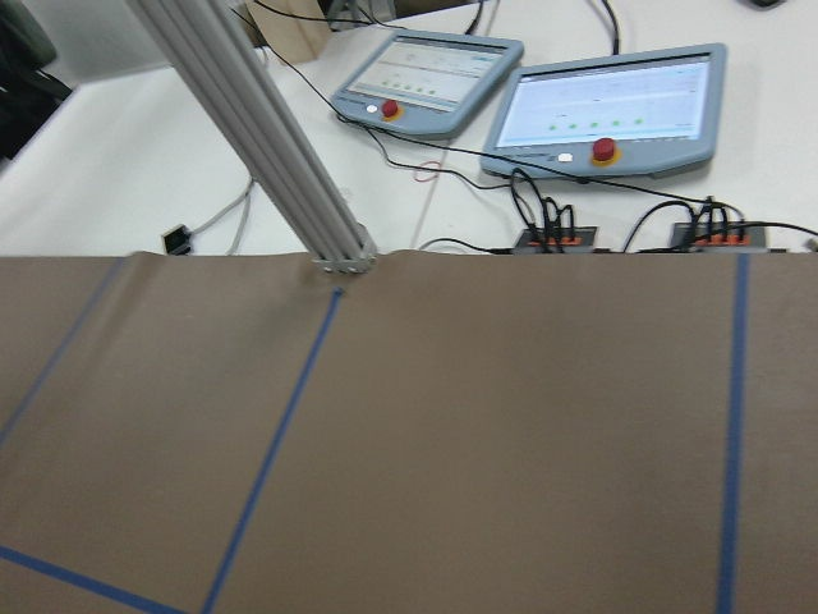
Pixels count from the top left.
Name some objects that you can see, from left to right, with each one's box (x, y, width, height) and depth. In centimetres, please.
aluminum extrusion post: [128, 0, 248, 272], 45.6 cm
black cable connector: [162, 225, 31, 31], 98.4 cm
wooden block: [247, 0, 84, 64], 117.3 cm

